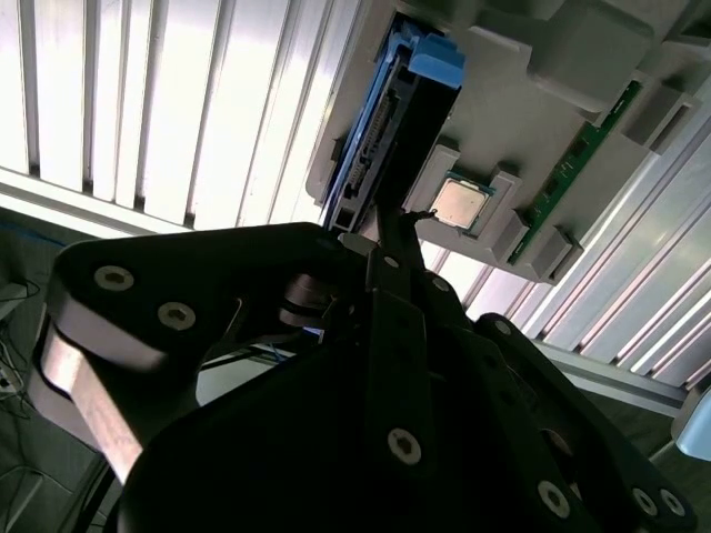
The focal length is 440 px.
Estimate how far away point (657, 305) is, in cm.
36.4
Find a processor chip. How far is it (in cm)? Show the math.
Position in the image: (460, 200)
Endpoints: (448, 223), (469, 183)
Size in the image = sqrt((469 - 448)^2 + (223 - 183)^2) = 45 px
Real size ≈ 3.2 cm
Distance = focal length * real size / size in the image = 440 * 3.2 / 45 = 31.3 cm
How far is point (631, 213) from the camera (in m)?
0.319
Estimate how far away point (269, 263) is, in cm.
9.9
